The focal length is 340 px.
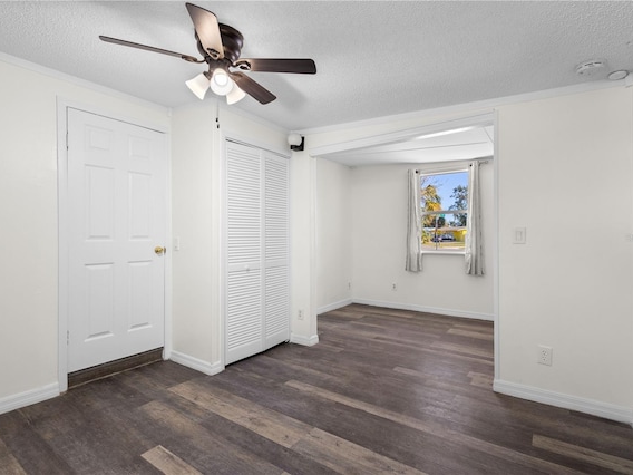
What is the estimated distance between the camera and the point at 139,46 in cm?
163

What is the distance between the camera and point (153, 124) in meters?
3.13

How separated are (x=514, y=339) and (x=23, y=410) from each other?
3612mm

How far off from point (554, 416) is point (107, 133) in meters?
4.01

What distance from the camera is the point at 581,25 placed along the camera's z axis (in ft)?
6.16

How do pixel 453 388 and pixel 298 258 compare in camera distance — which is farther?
pixel 298 258

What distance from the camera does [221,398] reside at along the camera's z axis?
255 cm

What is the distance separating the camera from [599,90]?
2.49m

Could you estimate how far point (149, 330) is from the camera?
3132mm

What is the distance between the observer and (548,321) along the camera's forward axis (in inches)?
104

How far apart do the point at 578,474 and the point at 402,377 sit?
134cm

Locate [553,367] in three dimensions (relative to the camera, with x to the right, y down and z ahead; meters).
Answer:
(1.77, 0.97, 2.62)

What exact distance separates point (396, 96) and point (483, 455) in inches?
101

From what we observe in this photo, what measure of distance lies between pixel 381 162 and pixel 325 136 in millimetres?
2112

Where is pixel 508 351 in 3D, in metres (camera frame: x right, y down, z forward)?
(1.53, 0.91, 2.78)

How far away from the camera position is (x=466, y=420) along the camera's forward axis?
232 cm

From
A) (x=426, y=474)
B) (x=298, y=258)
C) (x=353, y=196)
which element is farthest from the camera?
(x=353, y=196)

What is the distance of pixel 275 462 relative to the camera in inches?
73.0

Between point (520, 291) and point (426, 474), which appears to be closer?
point (426, 474)

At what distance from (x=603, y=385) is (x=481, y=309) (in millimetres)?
2664

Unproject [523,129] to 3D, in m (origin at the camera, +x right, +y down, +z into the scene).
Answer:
(1.62, -0.85, 2.73)

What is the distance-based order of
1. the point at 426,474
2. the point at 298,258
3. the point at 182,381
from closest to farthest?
the point at 426,474 < the point at 182,381 < the point at 298,258

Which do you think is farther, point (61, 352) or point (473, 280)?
point (473, 280)
